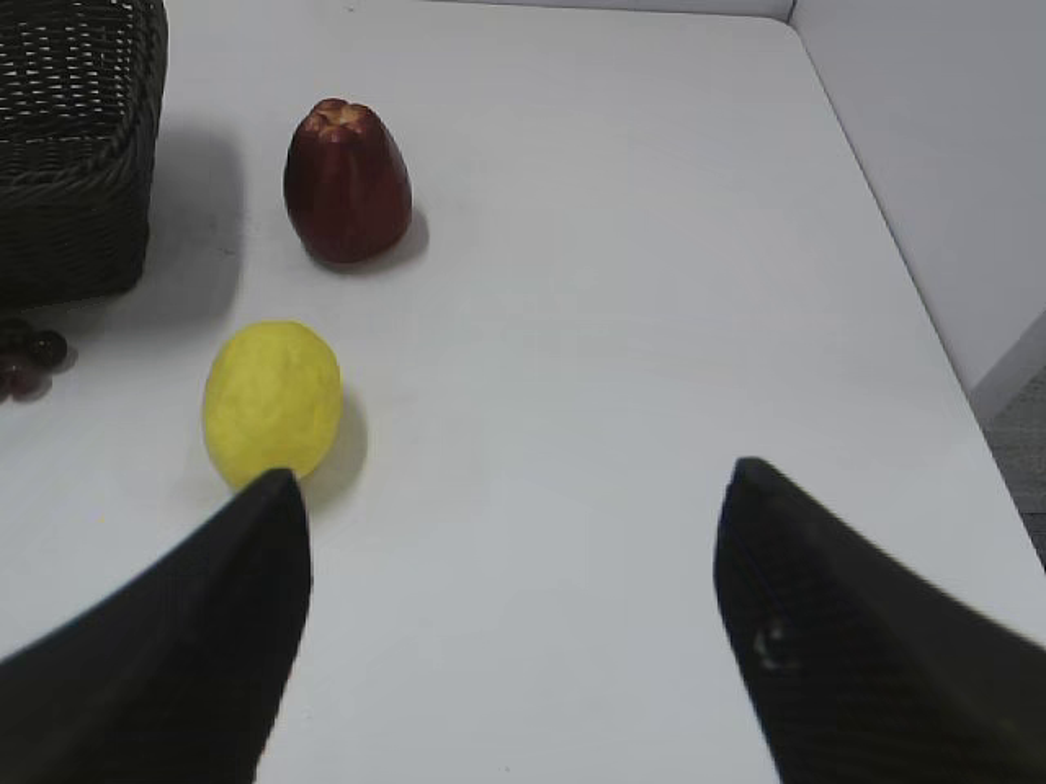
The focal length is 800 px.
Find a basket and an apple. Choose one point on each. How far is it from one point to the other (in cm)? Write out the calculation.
Basket: pixel (82, 61), depth ≈ 45.9 cm
Apple: pixel (347, 183), depth ≈ 41.9 cm
Gap across the image ≈ 17.7 cm
Depth gap = 45.9 - 41.9 = 4.0 cm
Distance = √(gap across the image² + depth gap²) = √(17.7² + 4.0²) = 18.1 cm
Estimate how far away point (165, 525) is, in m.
0.345
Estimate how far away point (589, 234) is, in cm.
48.8
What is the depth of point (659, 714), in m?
0.319
